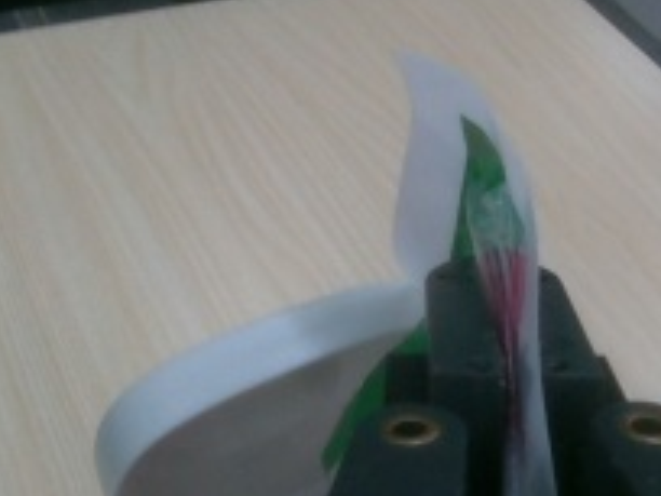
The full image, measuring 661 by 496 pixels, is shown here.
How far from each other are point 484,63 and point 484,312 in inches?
16.43

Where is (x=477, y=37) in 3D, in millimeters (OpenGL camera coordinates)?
(105, 149, -492)

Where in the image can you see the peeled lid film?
[487,225]

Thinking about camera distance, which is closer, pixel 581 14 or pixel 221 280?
pixel 221 280

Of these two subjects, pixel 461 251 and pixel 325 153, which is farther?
pixel 325 153

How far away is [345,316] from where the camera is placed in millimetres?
104

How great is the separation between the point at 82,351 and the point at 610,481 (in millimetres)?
285

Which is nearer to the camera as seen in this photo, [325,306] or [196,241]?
[325,306]

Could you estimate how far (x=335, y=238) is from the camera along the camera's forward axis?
0.366 meters

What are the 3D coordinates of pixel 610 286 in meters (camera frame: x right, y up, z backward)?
(0.151, -0.021, -0.364)

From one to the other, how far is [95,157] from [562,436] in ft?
1.144

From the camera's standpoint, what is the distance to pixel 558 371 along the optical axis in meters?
0.077

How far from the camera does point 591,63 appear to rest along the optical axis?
1.612 ft

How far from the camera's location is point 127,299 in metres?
0.332

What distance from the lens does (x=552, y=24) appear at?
516mm

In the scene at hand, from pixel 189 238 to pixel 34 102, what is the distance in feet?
0.412

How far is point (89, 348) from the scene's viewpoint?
0.315m

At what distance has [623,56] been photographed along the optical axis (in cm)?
50.0
